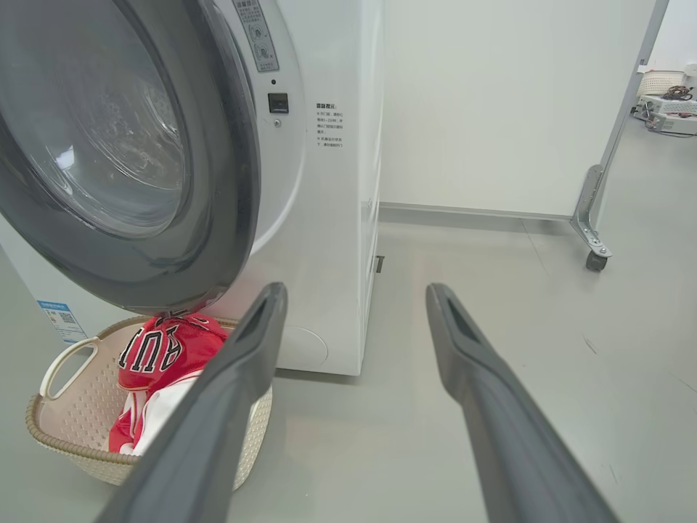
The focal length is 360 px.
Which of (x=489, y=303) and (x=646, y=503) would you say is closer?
(x=646, y=503)

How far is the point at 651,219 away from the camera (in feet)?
3.841

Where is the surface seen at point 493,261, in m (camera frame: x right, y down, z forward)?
(0.383, 0.001, 0.952)

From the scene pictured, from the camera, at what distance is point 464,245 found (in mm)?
1013

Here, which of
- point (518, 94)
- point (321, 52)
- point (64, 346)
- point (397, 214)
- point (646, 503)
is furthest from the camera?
point (397, 214)

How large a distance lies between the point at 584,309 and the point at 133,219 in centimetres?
88.6

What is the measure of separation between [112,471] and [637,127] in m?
3.018

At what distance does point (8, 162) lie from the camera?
43.7 cm

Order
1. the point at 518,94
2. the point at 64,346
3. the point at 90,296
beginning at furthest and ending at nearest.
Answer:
the point at 518,94 > the point at 64,346 > the point at 90,296

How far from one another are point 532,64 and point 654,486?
2.730ft

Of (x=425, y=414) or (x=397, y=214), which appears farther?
(x=397, y=214)

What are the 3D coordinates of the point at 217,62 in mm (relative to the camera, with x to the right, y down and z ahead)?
(-90, -137, 242)

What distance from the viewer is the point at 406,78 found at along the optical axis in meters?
0.874

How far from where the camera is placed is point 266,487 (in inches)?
18.84

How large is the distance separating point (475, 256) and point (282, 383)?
61.6 cm

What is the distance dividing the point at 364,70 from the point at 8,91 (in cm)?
43.2

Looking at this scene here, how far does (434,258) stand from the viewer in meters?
0.960

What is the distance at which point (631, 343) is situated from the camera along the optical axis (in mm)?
712

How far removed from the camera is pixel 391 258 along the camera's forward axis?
95.8 cm

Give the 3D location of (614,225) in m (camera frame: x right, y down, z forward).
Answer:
(0.841, -0.113, 1.128)

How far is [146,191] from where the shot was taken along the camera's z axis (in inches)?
19.30

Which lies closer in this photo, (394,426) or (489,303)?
(394,426)

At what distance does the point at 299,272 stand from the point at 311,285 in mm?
25
